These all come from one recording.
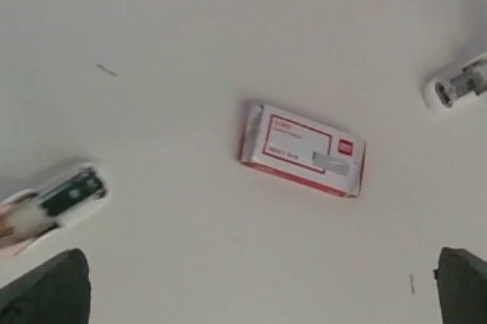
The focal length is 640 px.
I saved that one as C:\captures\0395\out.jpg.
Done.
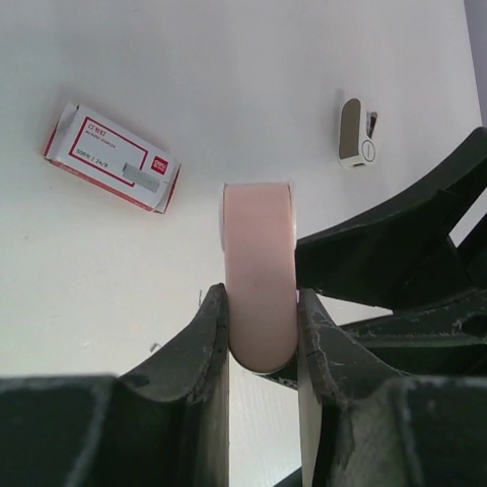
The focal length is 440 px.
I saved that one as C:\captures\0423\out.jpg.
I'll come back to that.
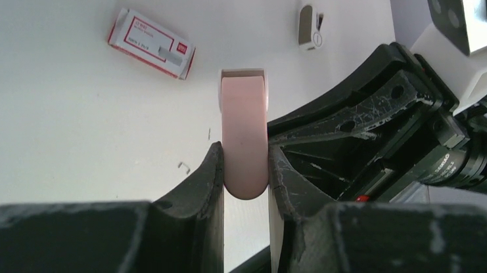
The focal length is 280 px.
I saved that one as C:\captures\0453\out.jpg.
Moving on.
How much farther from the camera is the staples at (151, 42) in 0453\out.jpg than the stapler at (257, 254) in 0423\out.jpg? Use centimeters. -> 13.3 cm.
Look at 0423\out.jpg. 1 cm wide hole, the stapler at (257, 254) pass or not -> No.
